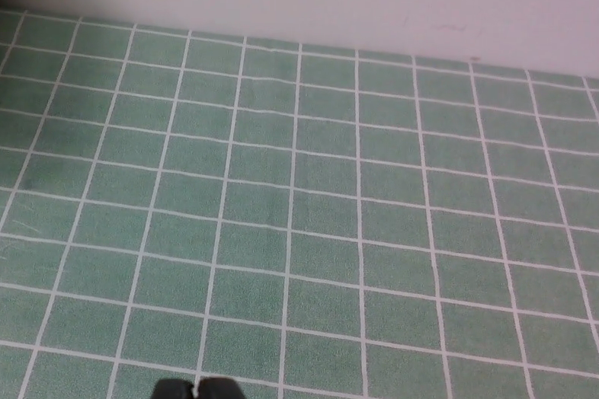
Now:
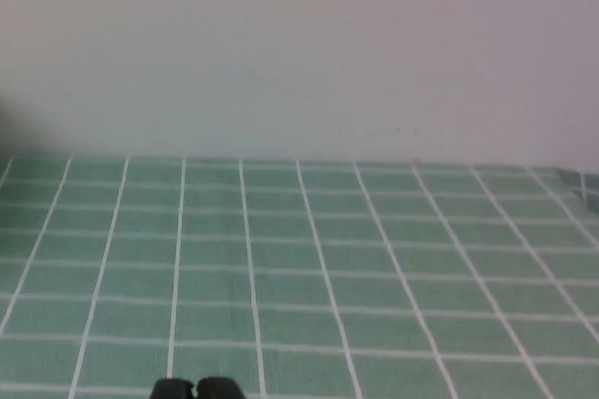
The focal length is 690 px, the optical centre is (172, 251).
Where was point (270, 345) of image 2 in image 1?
[296, 276]
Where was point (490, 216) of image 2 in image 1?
[529, 142]
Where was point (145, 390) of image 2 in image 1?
[189, 311]
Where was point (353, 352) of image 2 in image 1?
[366, 289]
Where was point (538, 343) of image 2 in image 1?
[530, 296]
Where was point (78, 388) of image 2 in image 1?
[134, 304]
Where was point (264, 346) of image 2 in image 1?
[292, 276]
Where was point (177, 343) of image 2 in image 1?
[218, 265]
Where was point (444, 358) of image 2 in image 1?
[443, 302]
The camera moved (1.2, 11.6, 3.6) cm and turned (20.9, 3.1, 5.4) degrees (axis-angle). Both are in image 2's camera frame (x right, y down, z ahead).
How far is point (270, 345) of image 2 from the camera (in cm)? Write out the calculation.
Same point in image 1: (296, 276)
Lens distortion: small
Corrected for the turn = (296, 276) rotated by (-20.9, -3.1, -5.4) degrees = (280, 530)
Shift in y = 530 - 345 = 185 px
Pixels from centre = 530 - 251 = 279 px
Depth = (focal length * move down - pixels from centre * move ahead) / shift = (690 * 11.6 - 279 * 3.6) / 185 = (8004 - 1004.4) / 185 = 6999.6 / 185 = 37.8 cm
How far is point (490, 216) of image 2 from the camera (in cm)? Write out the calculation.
Same point in image 1: (529, 142)
Lens distortion: small
Corrected for the turn = (529, 142) rotated by (-20.9, -3.1, -5.4) degrees = (483, 365)
Shift in y = 365 - 216 = 149 px
Pixels from centre = 365 - 251 = 114 px
Depth = (focal length * move down - pixels from centre * move ahead) / shift = (690 * 11.6 - 114 * 3.6) / 149 = (8004 - 410.4) / 149 = 7593.6 / 149 = 51.0 cm
